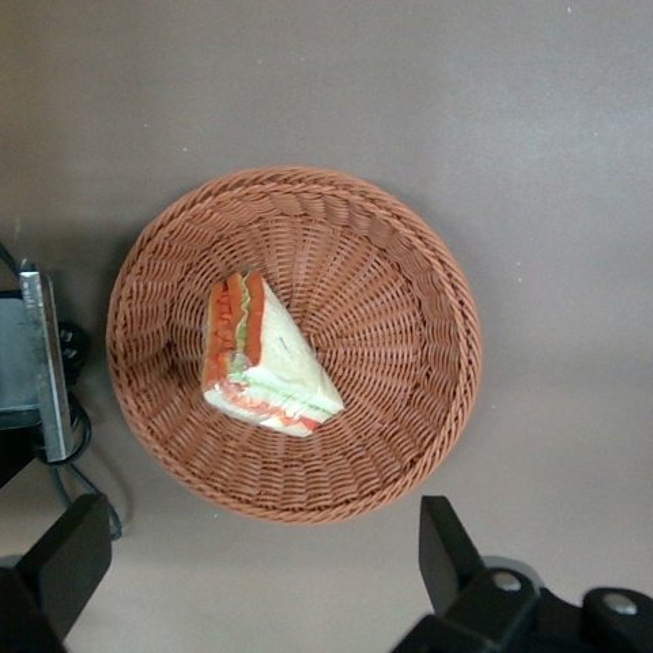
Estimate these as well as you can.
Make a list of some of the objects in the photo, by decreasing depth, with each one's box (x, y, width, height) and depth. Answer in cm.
- brown wicker basket: [107, 167, 375, 355], 43.5 cm
- sandwich: [201, 272, 142, 165], 33.3 cm

